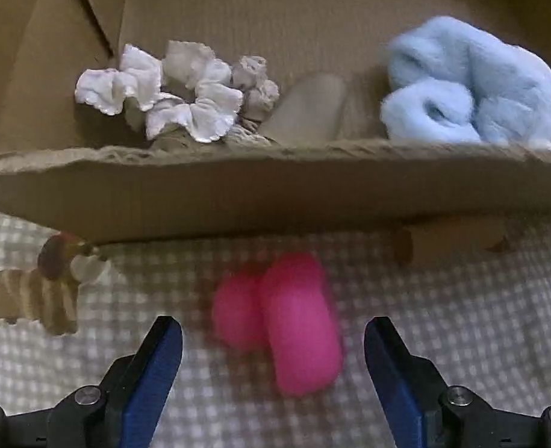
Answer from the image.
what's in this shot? A black two-fingered gripper is over a checkered cloth with a bright pink soft item on it, next to an open cardboard box holding a few soft things.
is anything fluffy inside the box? Yes, there's a fluffy item at the right side of the box.
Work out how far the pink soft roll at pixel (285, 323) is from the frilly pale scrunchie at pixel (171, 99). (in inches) It's about 3.7 inches.
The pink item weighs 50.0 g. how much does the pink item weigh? The pink item weighs 50.0 g.
